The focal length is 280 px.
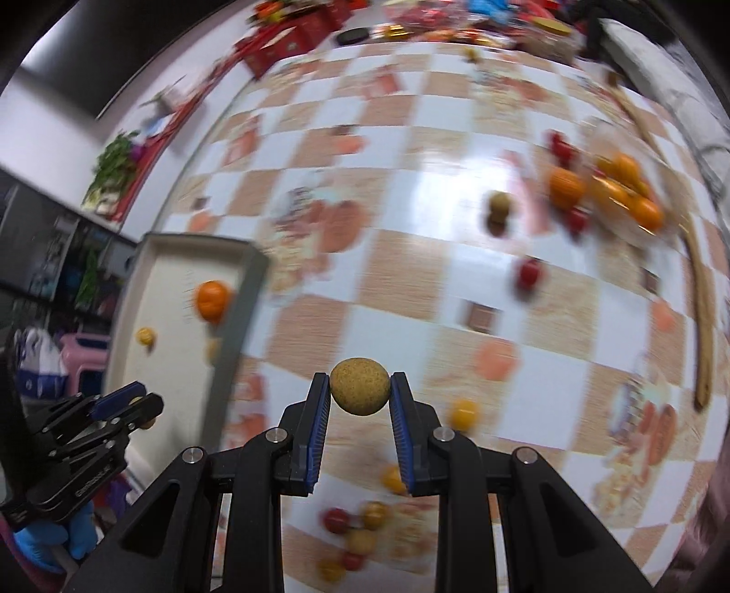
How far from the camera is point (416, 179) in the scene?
0.229 metres

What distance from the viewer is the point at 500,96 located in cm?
22.6

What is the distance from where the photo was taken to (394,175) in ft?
0.775

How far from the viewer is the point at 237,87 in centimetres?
132.6

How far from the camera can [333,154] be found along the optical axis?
0.872 ft

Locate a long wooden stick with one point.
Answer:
(703,310)

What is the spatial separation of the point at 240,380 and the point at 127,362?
0.723ft

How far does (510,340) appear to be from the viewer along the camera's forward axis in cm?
17.7

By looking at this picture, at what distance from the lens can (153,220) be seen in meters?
1.213

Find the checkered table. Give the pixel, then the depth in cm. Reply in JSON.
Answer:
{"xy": [410, 283], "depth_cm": 20.8}

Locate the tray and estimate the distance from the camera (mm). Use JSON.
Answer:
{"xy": [151, 292], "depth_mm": 297}

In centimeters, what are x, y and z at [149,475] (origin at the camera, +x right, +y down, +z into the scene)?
(-25.4, 20.0, 22.6)

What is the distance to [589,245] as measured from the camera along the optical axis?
0.556 ft

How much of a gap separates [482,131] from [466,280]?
168 mm

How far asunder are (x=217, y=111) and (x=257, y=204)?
1737mm

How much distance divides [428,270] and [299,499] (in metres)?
0.214

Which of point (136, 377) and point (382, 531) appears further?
point (136, 377)

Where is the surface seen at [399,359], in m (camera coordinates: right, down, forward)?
(0.029, 0.034, 0.198)

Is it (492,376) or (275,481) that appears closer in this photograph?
(275,481)

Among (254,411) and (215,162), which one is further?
(215,162)
